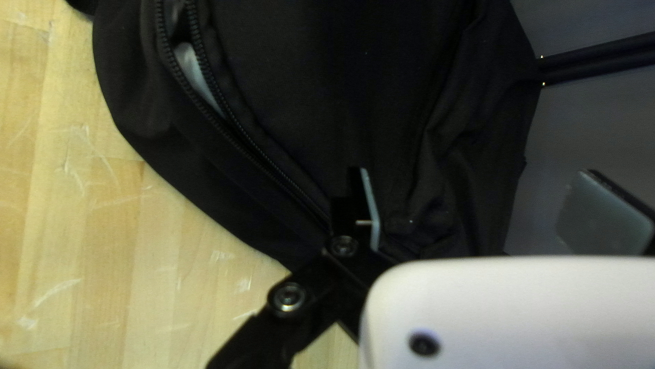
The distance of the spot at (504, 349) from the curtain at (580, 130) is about 25 inches.
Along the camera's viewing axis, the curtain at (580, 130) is 22 inches out.
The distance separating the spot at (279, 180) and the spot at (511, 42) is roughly 12 inches.
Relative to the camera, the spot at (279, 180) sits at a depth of 7 inches.
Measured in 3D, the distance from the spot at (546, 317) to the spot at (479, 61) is 12 inches.
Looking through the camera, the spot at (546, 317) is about 3 inches away.
